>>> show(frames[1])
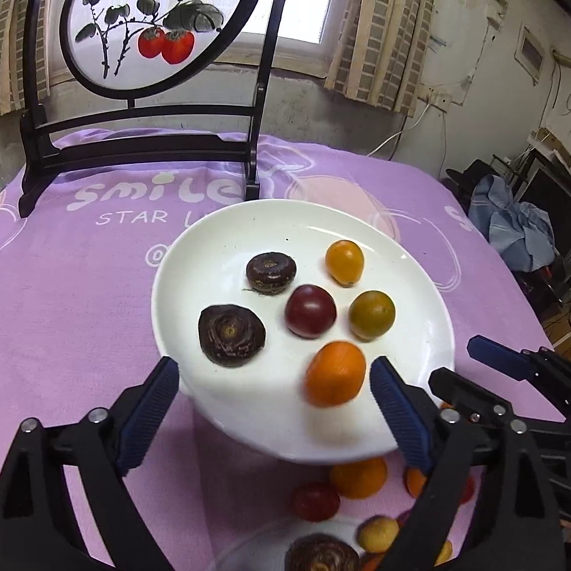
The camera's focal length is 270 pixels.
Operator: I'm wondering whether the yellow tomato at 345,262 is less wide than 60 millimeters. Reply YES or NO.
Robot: YES
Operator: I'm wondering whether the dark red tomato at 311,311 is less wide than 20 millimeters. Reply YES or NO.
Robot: NO
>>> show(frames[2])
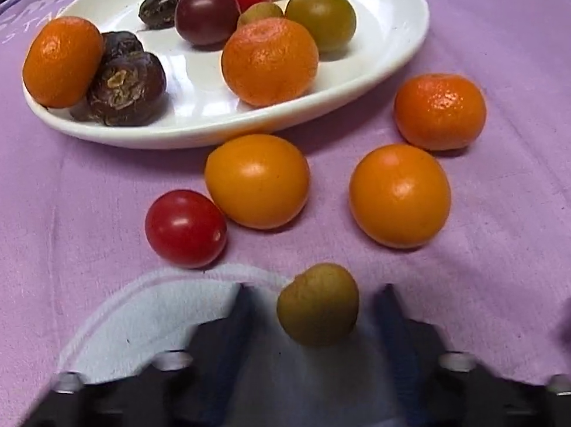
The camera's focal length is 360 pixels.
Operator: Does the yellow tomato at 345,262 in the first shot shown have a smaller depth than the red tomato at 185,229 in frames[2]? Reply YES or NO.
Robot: NO
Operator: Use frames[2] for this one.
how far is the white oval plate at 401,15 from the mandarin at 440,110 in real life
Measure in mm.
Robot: about 92 millimeters
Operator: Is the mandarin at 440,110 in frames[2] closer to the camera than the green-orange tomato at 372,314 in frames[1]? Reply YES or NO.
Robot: YES
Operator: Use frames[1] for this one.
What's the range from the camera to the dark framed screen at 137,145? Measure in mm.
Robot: about 303 millimeters
